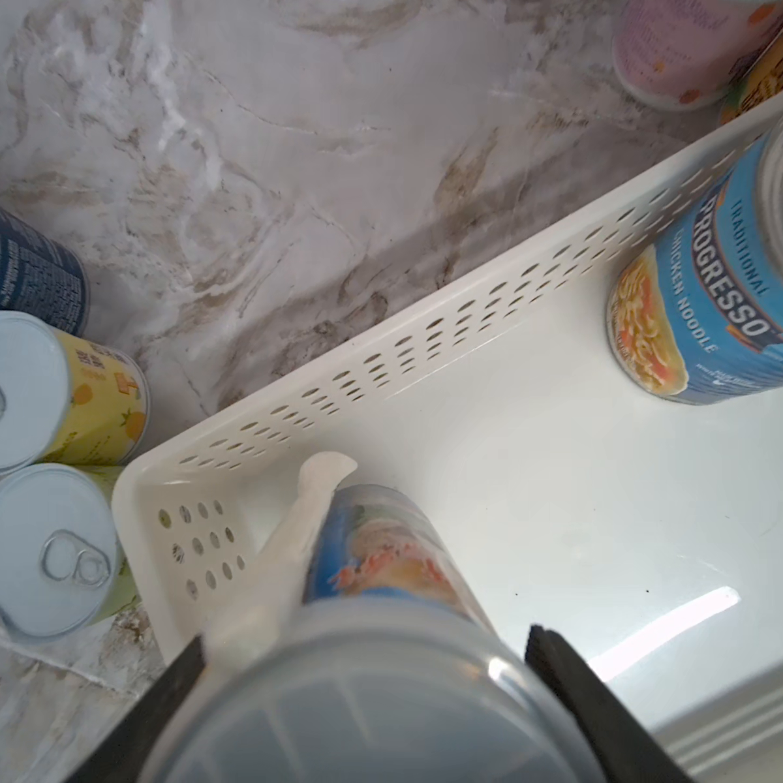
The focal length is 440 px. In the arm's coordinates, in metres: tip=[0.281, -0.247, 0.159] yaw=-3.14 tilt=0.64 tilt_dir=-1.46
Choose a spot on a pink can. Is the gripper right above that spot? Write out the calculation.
Pink can: pixel (685, 44)
Spot straight below the gripper: (397, 554)
Error right in the image: about 0.146 m
Error up in the image: about 0.235 m
Image right, in the arm's axes = (cos(yaw), sin(yaw)) = (cos(-3.14), sin(-3.14)) = (-1.000, -0.002)
Image up, in the arm's axes = (-sin(yaw), cos(yaw)) = (0.002, -1.000)
Move = error right * image right + error up * image up = 0.146 * (-1.000, -0.002) + 0.235 * (0.002, -1.000) = (-0.146, -0.235) m
New position = tip + move = (0.281, -0.247) + (-0.146, -0.235) = (0.135, -0.482) m
Distance to move = sqrt((-0.146)^2 + (-0.235)^2) = 0.277 m
Lined up (within 0.02 m)? 0.277 >= 0.02, so no
